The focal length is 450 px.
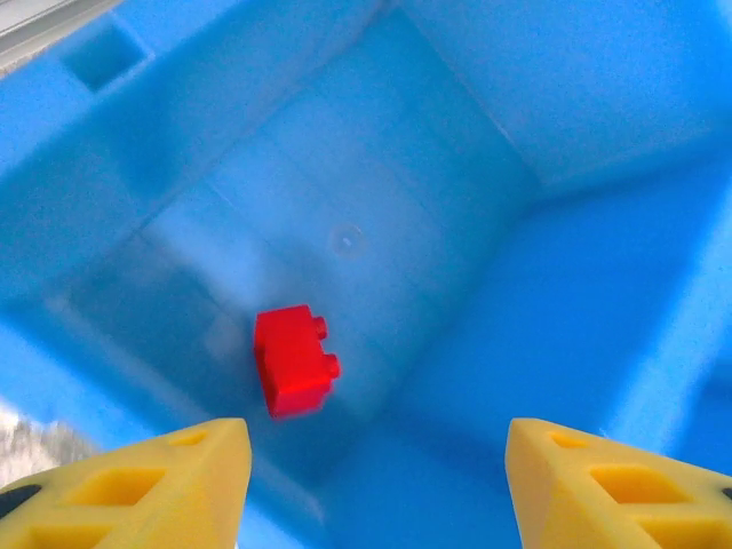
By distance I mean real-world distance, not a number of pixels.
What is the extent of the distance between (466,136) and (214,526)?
212 mm

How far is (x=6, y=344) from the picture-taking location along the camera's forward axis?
0.112 metres

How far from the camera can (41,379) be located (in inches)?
4.50

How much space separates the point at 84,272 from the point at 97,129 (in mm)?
94

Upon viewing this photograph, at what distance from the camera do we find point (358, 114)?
0.699 feet

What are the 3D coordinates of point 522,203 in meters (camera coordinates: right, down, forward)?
(0.084, -0.040, 0.249)

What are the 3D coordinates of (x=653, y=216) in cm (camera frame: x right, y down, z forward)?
(10.5, -2.2, 16.5)

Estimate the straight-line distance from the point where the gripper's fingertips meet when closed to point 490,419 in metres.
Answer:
0.071

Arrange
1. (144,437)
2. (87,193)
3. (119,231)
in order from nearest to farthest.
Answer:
(87,193) → (144,437) → (119,231)

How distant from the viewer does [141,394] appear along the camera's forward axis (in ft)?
0.472

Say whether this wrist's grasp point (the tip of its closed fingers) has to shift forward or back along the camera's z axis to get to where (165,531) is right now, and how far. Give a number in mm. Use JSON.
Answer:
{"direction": "back", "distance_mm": 34}

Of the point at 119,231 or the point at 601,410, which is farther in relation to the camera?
the point at 119,231

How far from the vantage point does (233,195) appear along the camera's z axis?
7.41 inches

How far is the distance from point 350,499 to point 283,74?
0.529 feet

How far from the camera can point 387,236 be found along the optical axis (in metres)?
0.215

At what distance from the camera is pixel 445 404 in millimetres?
174

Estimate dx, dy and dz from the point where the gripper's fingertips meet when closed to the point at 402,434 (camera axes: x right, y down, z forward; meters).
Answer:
(0.011, 0.029, 0.089)

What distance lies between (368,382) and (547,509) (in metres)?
0.137

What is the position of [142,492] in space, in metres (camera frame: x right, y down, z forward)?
(-0.037, 0.035, 0.072)

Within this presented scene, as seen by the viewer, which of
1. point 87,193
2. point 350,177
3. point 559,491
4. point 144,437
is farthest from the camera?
point 350,177

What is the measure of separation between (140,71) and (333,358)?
0.388 feet

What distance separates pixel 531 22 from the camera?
7.49 inches

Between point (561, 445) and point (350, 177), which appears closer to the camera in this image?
point (561, 445)

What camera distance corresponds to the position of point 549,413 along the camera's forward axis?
133 millimetres

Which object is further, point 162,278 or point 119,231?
point 162,278

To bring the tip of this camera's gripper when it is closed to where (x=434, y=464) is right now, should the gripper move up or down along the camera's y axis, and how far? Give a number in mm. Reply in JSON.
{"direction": "down", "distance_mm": 30}

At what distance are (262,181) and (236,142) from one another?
1.9 centimetres
